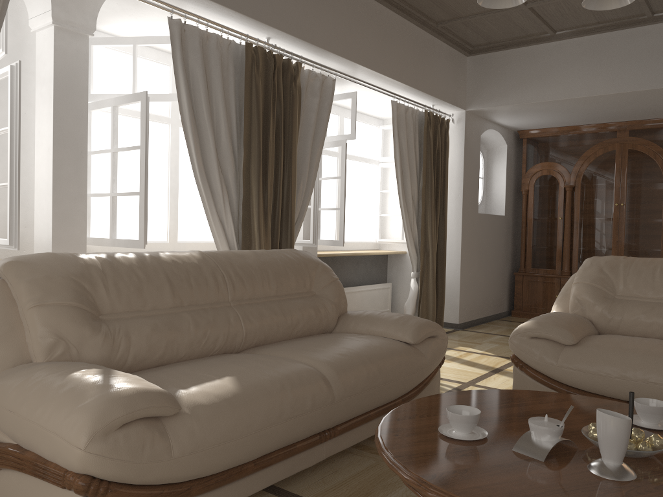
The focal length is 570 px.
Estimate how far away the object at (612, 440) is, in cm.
151.9
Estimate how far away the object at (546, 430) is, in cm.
166.2
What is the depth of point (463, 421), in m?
1.744
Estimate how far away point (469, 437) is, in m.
1.771
